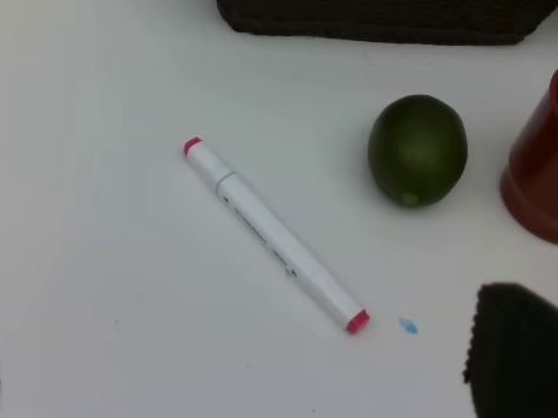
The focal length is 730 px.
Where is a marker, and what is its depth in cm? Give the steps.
Pixel: (272, 235)
Opposite edges: (186, 142), (361, 328)
Size in pixels = sqrt((361 - 186)^2 + (328 - 142)^2) = 255 px
Real size: about 16.0 cm
Distance from the camera = focal length * real size / size in pixels = 730 * 16.0 / 255 = 45.8 cm
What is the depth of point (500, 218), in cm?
48.3
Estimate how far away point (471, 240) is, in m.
0.472
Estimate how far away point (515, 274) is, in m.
0.459
